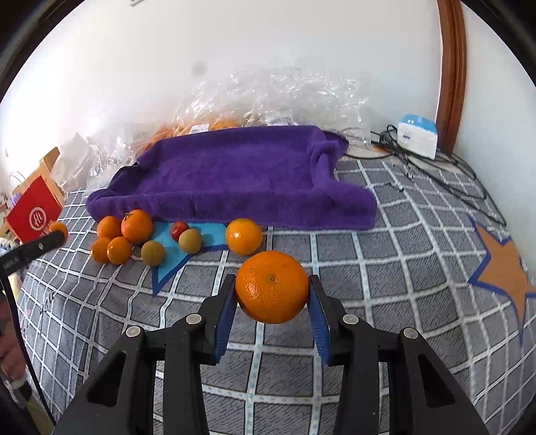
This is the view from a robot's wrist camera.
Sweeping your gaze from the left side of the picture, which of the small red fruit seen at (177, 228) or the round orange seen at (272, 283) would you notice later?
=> The round orange.
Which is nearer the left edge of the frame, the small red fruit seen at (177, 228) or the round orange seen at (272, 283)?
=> The small red fruit.
